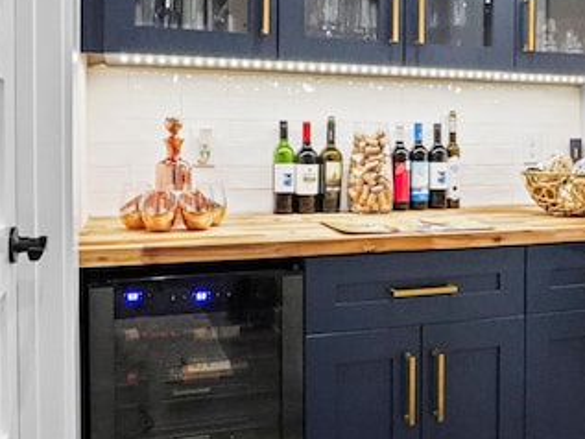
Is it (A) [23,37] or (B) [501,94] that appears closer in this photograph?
(A) [23,37]

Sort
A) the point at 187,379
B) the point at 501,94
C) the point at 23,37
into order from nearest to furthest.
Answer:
1. the point at 23,37
2. the point at 187,379
3. the point at 501,94

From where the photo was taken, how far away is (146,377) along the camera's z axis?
1764mm

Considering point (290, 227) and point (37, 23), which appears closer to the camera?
point (37, 23)

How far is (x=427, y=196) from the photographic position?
249 centimetres

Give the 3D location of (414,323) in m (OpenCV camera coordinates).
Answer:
(0.33, 0.28, 1.91)

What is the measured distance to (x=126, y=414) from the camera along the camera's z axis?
1.76 meters

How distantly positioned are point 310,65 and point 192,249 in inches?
29.3

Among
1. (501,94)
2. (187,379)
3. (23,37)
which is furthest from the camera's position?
(501,94)

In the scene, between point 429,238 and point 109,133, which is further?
point 109,133

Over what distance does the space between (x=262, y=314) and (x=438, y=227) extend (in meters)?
0.57

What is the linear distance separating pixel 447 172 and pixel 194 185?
950 millimetres

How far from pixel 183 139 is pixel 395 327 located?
3.08 ft

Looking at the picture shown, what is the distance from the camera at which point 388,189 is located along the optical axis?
95.7 inches

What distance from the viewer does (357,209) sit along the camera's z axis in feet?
7.90

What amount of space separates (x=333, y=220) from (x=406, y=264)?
1.33 feet

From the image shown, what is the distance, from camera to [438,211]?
2.49m

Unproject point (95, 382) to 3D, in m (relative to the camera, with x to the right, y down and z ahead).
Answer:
(-0.45, 0.37, 1.72)

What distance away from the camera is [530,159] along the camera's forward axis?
2.69m

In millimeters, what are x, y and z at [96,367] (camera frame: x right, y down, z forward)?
(-443, 335, 1712)

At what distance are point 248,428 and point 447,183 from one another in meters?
1.14

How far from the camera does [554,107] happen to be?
268cm

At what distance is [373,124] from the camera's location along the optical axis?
2514 mm
